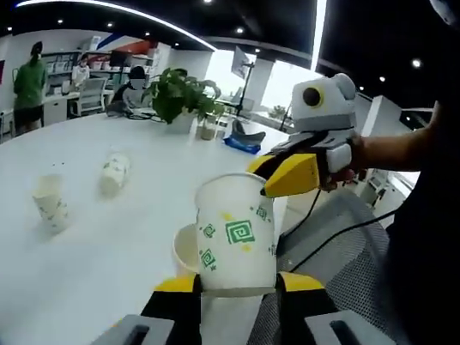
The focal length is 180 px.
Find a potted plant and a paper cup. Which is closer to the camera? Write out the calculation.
Potted plant: at (178, 95), depth ≈ 65.1 cm
Paper cup: at (234, 223), depth ≈ 11.6 cm
Comparison: 11.6 < 65.1
Closer to the camera: paper cup
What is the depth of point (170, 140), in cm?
70.1
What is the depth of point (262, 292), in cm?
10.3
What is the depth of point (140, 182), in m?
0.40
